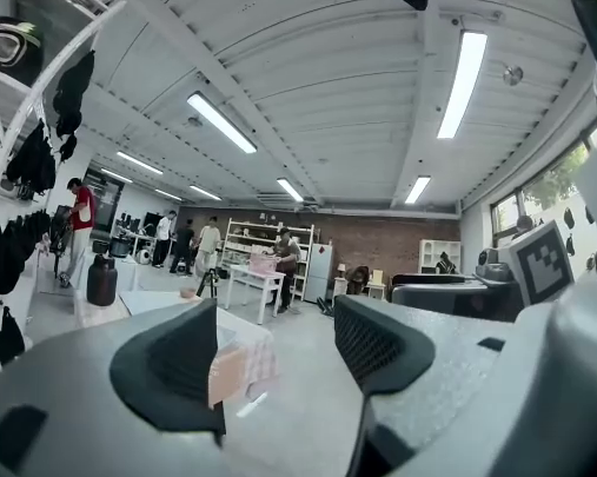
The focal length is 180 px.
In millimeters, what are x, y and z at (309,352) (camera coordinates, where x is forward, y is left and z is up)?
(2159, -160, -1473)

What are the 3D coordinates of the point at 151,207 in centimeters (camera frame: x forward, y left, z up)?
(457.1, 473.1, 85.9)

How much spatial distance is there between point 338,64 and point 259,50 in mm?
770

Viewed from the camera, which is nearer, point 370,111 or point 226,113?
point 370,111

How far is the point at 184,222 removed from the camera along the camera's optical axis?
206.39 inches

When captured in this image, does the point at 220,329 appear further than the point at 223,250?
No

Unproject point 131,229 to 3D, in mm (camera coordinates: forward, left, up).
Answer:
(4078, 5039, 113)

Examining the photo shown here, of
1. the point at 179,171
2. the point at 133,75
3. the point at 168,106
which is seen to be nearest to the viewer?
the point at 133,75

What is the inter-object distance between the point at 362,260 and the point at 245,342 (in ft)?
14.701

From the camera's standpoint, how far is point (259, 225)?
5.314m

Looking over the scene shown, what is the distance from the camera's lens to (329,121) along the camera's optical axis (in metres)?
2.045

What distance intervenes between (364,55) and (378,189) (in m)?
3.120

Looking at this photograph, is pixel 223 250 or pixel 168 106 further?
pixel 223 250

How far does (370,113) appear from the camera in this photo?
1.795 meters

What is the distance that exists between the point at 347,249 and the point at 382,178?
2140mm

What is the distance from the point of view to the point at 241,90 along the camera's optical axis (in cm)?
155.6

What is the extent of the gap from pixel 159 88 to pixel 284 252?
322.8cm

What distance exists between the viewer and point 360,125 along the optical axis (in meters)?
2.034

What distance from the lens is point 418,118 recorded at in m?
1.537

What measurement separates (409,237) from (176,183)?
6.932 metres

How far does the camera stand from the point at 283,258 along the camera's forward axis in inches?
123.65

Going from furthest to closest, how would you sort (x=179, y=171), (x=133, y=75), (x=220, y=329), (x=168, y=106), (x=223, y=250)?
(x=223, y=250) > (x=179, y=171) > (x=168, y=106) > (x=133, y=75) > (x=220, y=329)

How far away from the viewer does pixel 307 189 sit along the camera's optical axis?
13.427ft
